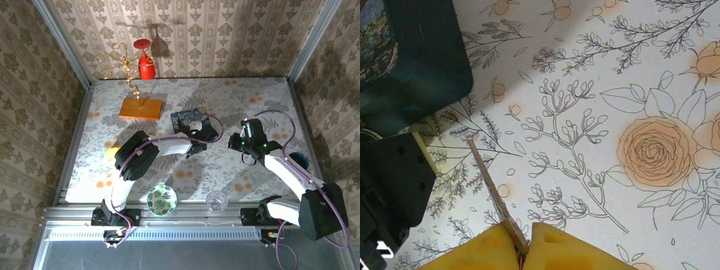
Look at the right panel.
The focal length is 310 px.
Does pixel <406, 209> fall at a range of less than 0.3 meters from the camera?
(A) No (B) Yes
B
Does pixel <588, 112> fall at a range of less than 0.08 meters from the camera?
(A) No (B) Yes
A
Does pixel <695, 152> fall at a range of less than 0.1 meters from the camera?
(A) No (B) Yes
A
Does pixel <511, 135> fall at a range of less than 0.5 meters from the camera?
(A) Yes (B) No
A
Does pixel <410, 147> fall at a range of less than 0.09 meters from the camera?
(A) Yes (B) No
B
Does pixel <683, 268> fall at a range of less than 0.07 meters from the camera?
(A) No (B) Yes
A
